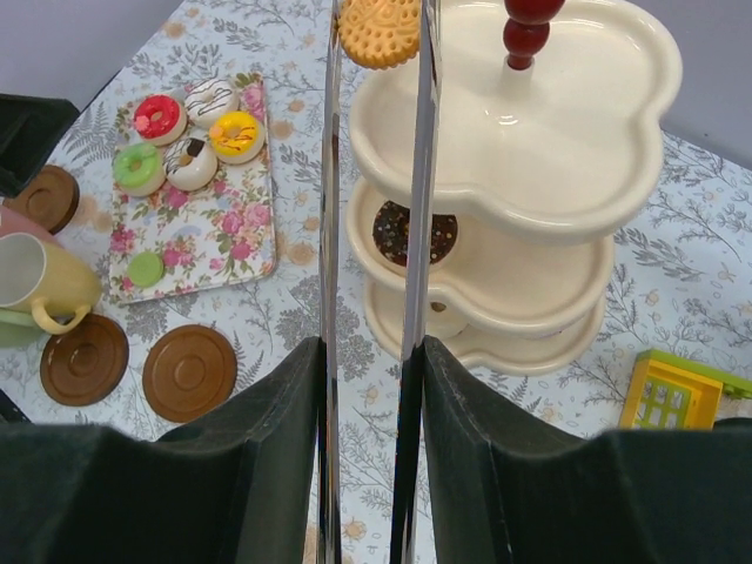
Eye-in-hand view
Operator: Tapping the tray at <213, 234> on its right edge sends it which way, away from the centre or toward the centre of the image?
Robot: Away from the centre.
Operator: Dragging the yellow donut to the left in the image: toward the centre or away from the centre?
Robot: Away from the centre.
Operator: Which image direction, right or left, takes a centred tool toward the yellow donut?
Robot: Left.
